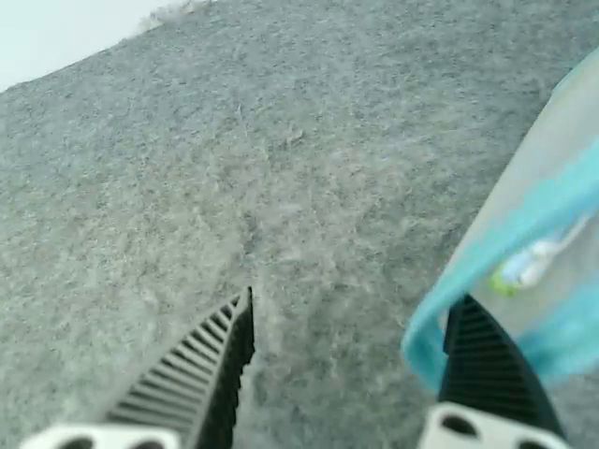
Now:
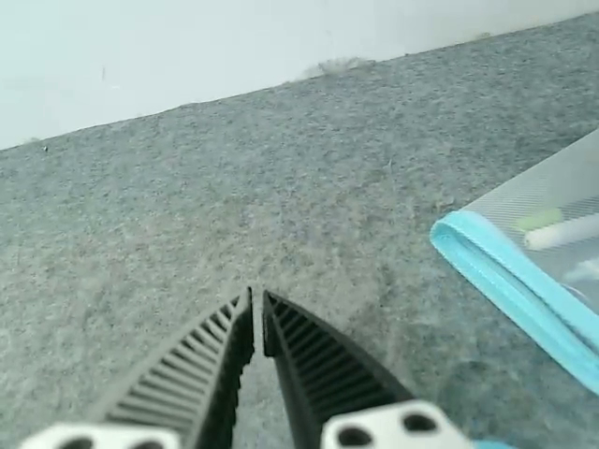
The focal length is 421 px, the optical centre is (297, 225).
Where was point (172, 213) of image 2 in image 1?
[21, 211]
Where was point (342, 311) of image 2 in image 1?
[212, 268]
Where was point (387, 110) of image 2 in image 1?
[230, 53]
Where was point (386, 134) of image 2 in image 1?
[232, 78]
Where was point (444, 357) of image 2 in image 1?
[310, 286]
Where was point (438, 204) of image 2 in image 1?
[288, 140]
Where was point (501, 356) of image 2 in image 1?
[358, 271]
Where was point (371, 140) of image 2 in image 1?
[218, 87]
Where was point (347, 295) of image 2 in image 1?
[215, 250]
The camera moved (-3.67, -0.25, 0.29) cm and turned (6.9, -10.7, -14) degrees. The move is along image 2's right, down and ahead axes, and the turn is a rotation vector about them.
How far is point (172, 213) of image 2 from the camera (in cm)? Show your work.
Same point in image 1: (21, 211)
Lens distortion: small
Corrected for the turn = (21, 211) rotated by (-6.9, 10.7, 14) degrees = (127, 209)
Parallax in x = 127 − 172 = -45 px
Pixels from centre = 127 − 297 = -170 px
Depth = (focal length × move right − pixels from centre × move ahead) / parallax = (421 × (-3.67) − (-170) × 0.29) / (-45) = (-1545.07 − (-49.3)) / (-45) = -1495.77 / (-45) = 33.2 cm
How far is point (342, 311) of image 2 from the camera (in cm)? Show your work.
Same point in image 1: (212, 268)
Lens distortion: small
Corrected for the turn = (212, 268) rotated by (-6.9, 10.7, 14) degrees = (276, 306)
Parallax in x = 276 − 342 = -66 px
Pixels from centre = 276 − 297 = -21 px
Depth = (focal length × move right − pixels from centre × move ahead) / parallax = (421 × (-3.67) − (-21) × 0.29) / (-66) = (-1545.07 − (-6.09)) / (-66) = -1538.98 / (-66) = 23.3 cm
